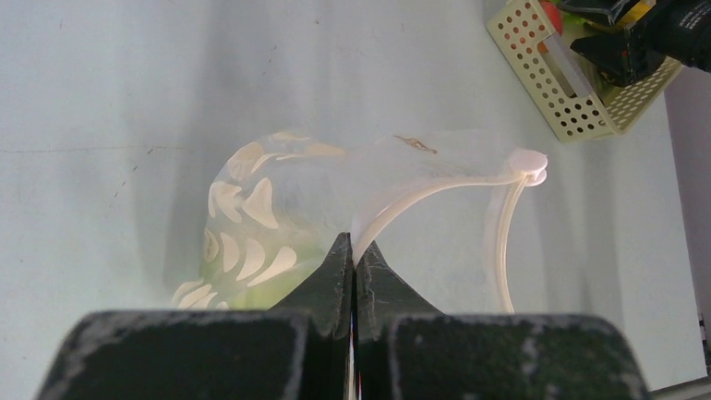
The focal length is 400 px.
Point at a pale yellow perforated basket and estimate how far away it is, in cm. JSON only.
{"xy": [584, 115], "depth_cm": 47.6}
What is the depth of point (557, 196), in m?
0.515
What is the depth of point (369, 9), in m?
0.446
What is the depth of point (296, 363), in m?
0.033
